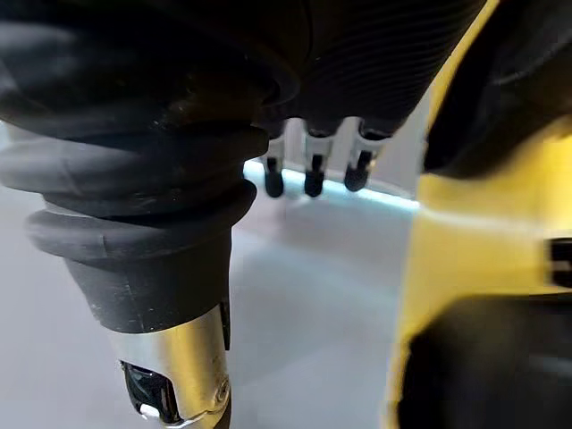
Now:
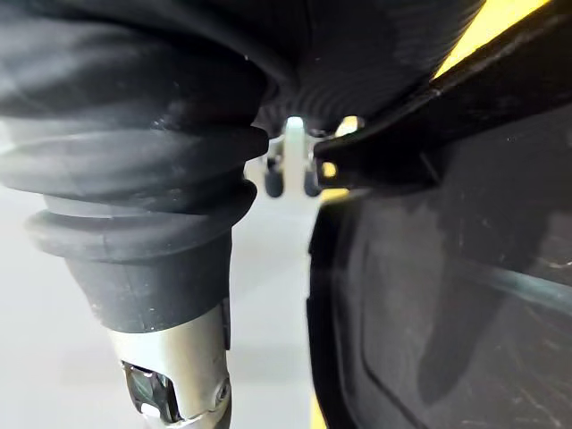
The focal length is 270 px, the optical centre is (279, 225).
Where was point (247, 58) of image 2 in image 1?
on the gripper
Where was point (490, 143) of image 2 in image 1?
out of view
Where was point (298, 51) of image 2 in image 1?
on the gripper
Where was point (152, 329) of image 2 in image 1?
on the gripper
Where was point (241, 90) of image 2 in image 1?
on the gripper
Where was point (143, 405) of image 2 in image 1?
on the gripper
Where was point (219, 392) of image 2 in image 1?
on the gripper
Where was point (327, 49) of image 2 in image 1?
on the gripper
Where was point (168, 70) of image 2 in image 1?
on the gripper
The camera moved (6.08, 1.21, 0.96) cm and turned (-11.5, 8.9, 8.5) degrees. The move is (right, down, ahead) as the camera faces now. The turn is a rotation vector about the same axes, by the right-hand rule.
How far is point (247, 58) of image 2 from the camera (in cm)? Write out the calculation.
Match in image 1: it moves with the camera, so can't triangulate
Depth by eye ~ 5.2 cm
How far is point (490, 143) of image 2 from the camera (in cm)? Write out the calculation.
Match in image 1: out of view, so can't triangulate
Depth by eye ~ 12.6 cm
